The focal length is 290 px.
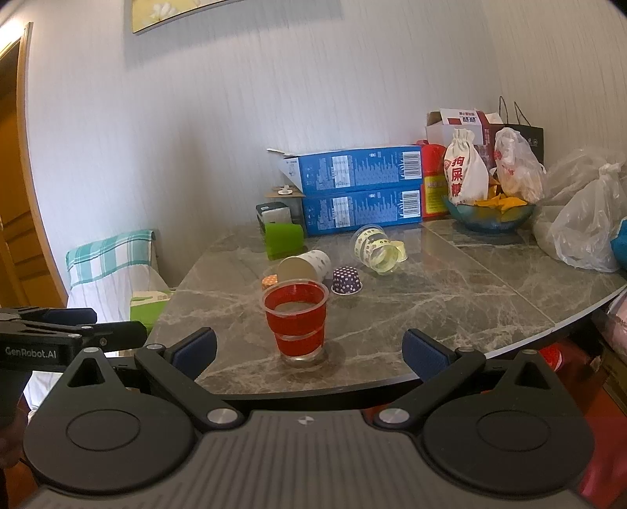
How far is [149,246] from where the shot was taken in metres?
0.913

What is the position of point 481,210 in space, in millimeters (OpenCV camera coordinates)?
(364, -111, 538)

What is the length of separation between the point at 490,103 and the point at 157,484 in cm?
128.9

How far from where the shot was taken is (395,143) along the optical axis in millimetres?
926

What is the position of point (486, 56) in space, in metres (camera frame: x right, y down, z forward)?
(0.701, -0.820, 0.782)

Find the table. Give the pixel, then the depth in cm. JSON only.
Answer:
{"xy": [451, 298], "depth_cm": 39.1}

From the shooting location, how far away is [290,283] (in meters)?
0.346

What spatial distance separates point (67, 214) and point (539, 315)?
152.1 centimetres

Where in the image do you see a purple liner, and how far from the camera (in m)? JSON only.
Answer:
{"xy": [346, 280], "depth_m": 0.451}

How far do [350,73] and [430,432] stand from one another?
103.7 centimetres

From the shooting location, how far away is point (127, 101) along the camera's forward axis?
2.608 feet

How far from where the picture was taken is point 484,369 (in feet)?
0.252

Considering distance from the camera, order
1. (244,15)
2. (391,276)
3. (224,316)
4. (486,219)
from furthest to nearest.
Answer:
(244,15)
(486,219)
(391,276)
(224,316)

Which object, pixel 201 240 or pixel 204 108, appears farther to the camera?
pixel 201 240

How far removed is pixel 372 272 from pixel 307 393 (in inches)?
11.15

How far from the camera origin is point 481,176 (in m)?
0.575

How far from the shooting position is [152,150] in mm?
877

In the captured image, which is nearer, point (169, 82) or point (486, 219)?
point (486, 219)

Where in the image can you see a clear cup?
[296,319]

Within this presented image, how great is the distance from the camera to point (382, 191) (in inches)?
28.09
